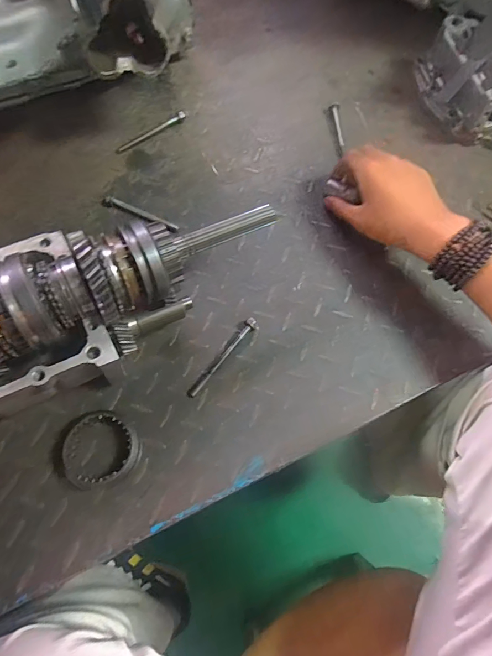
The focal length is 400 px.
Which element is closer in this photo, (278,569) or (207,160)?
(207,160)

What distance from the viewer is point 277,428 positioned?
1.310 ft

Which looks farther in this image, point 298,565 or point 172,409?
point 298,565

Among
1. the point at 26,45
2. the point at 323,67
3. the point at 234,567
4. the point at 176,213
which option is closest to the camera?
the point at 26,45

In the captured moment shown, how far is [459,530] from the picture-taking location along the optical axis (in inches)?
16.55

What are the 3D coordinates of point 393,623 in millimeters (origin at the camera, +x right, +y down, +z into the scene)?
(212, 425, 575)

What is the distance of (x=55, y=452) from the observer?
39.4cm

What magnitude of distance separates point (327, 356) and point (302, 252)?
13.4 cm

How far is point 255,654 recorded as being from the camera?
0.556 m

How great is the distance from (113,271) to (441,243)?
30.2 centimetres

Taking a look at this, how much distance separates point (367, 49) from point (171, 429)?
631 mm

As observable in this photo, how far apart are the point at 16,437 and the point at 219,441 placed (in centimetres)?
20.2

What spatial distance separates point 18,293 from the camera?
0.290m

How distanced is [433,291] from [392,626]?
1.587ft

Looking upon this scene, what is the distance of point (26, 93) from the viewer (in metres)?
0.521

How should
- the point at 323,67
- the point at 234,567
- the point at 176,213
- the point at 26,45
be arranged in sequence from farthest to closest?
the point at 234,567
the point at 323,67
the point at 176,213
the point at 26,45

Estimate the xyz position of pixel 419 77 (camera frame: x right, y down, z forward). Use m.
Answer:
(0.245, -0.354, 0.563)

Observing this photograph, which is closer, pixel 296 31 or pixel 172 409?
pixel 172 409

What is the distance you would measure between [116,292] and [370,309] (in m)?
0.281

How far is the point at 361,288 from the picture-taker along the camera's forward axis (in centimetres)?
46.6

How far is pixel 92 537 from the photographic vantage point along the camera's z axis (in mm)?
362

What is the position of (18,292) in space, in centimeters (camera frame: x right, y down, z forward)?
(-16.6, -2.6, 29.0)

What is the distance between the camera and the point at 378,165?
0.419 meters
